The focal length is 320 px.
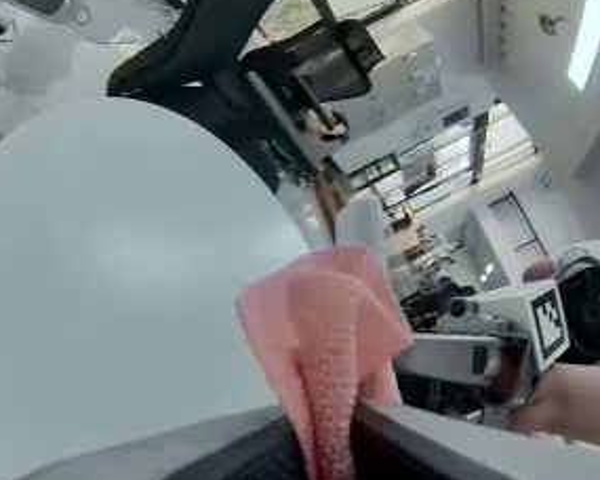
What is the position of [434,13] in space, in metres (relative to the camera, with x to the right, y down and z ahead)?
(1.339, -2.359, 2.731)

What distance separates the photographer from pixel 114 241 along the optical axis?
20.3 centimetres

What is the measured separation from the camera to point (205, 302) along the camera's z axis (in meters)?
0.256

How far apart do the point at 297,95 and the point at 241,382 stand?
1.026 m

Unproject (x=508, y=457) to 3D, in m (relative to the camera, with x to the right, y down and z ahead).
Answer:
(0.046, 0.050, 0.054)

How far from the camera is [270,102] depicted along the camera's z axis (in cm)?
55.7

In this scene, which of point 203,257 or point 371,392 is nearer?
point 371,392

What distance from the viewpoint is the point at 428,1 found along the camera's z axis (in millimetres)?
2734

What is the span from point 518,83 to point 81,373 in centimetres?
444.9

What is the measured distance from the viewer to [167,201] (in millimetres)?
266

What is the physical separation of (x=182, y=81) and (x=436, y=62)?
10.172 feet

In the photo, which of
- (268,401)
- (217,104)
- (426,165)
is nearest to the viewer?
(268,401)

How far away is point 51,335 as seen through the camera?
0.140 metres

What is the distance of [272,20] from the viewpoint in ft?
8.866

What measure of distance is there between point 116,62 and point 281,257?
1.620 m

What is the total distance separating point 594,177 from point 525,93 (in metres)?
1.297

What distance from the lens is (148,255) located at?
225mm

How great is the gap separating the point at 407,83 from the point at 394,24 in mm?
635

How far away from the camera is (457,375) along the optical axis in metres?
0.186

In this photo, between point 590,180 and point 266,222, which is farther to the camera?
point 590,180

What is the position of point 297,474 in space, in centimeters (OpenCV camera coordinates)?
(-0.2, 7.5, 8.8)

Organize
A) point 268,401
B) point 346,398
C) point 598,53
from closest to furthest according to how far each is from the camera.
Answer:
point 346,398 → point 268,401 → point 598,53

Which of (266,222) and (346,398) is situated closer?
(346,398)
